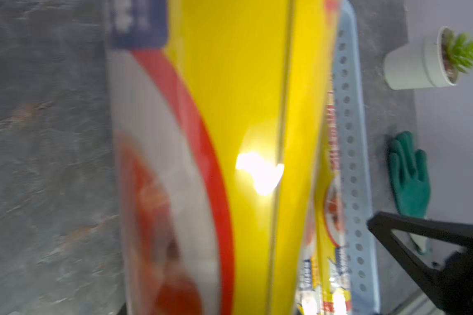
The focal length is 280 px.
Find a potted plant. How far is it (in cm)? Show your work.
Position in the image: (428, 63)
Edge pixels: (421, 39), (444, 86)
Span in the image = √((444 − 421)² + (86 − 39)²) = 52 px
True span ≈ 8.0 cm
Distance = focal length × true span / span in the image = 280 × 8.0 / 52 = 43.1 cm
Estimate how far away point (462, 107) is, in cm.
56.7
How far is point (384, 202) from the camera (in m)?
0.492
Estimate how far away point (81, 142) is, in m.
0.239
